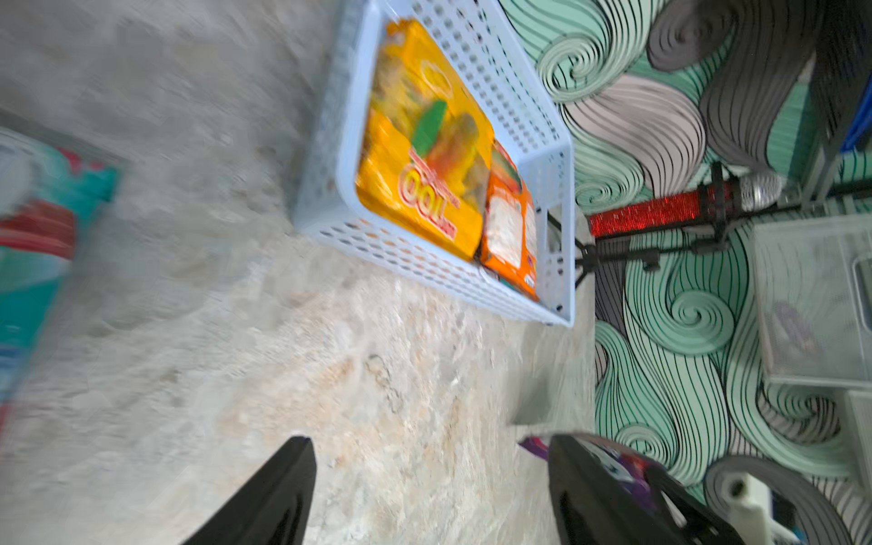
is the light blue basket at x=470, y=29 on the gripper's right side yes
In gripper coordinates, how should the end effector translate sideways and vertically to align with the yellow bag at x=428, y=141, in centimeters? 0.2 cm left, then 7.0 cm up
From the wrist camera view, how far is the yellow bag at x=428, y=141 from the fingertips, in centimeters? roughly 20.2 cm
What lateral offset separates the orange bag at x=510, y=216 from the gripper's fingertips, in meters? 0.089 m right
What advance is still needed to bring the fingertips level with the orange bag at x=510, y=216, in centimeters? roughly 27.0 cm
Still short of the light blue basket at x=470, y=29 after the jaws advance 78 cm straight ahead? no
